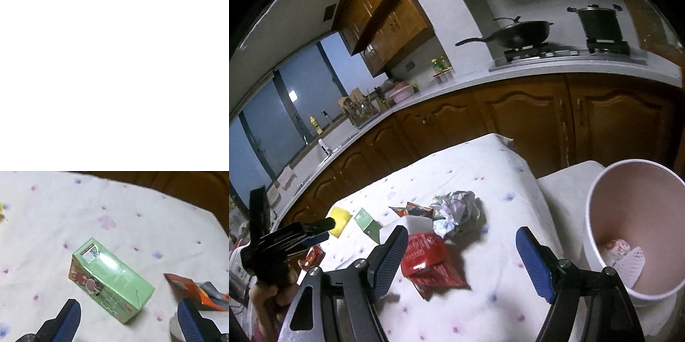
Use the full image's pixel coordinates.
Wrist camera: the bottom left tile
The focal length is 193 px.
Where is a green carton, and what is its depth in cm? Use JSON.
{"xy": [109, 280], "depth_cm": 18.3}
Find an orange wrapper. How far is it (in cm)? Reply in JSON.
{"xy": [195, 289], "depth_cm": 22.0}
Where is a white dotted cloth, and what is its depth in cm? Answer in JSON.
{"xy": [48, 210], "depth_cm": 26.1}
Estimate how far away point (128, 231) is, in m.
0.29
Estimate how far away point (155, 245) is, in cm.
29.8
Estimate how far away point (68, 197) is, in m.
0.29
